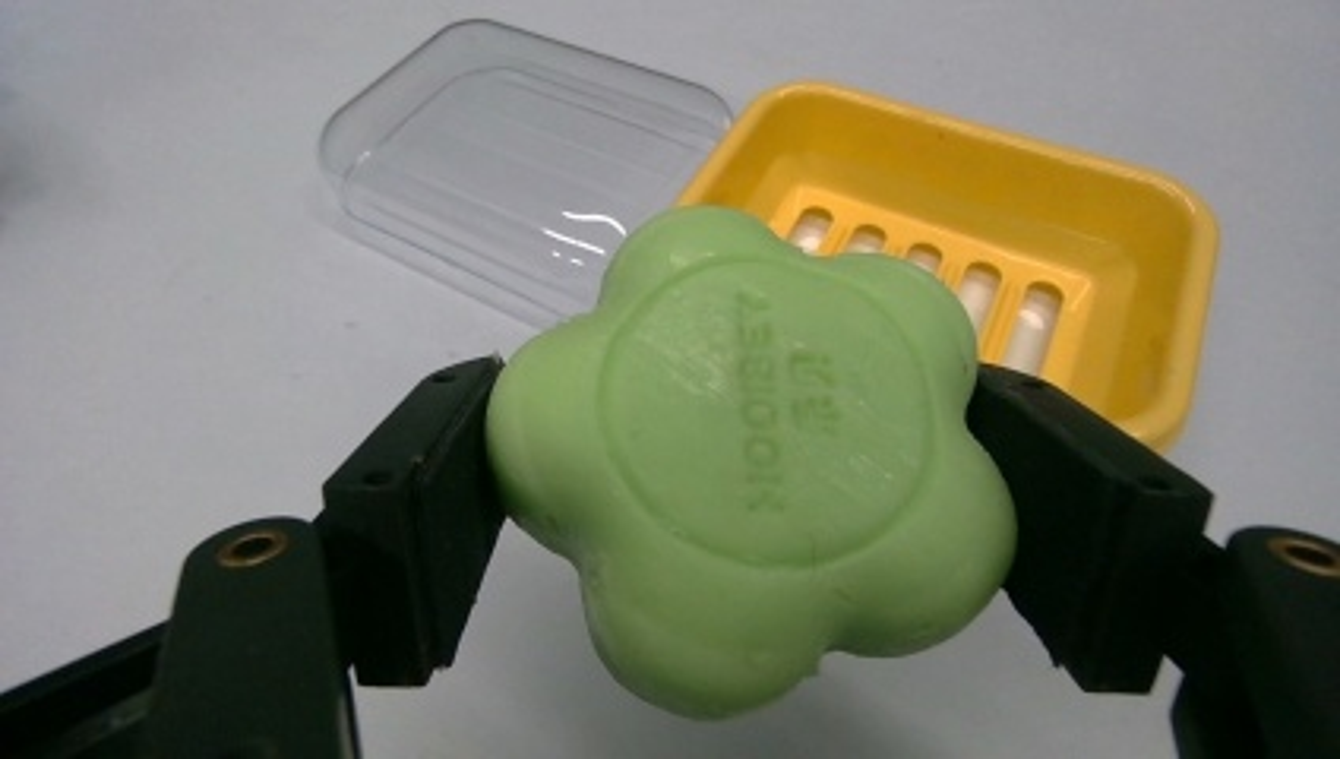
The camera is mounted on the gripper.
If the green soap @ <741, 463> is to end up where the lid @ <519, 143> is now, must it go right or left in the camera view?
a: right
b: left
b: left

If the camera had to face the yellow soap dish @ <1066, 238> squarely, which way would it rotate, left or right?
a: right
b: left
a: right

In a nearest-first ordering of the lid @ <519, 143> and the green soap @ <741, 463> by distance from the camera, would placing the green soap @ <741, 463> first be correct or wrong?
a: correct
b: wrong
a: correct

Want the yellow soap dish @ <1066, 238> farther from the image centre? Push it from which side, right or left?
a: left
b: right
a: left

